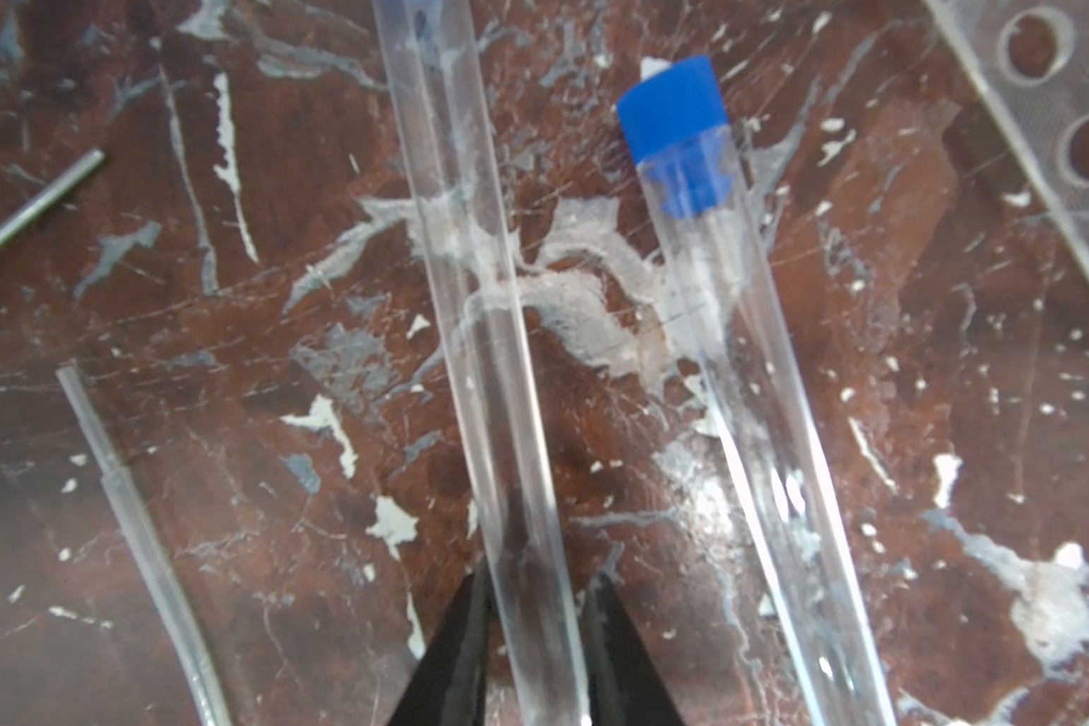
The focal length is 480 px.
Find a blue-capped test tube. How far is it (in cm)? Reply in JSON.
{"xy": [471, 290], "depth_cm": 9.0}
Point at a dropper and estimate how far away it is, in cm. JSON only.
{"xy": [141, 533], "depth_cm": 9.9}
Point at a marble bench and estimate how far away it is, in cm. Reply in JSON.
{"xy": [961, 423], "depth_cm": 9.0}
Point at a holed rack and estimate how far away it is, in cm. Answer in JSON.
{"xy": [1063, 56], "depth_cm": 7.9}
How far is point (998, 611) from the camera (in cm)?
9.5
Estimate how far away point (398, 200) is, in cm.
8.9
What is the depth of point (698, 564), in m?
0.10
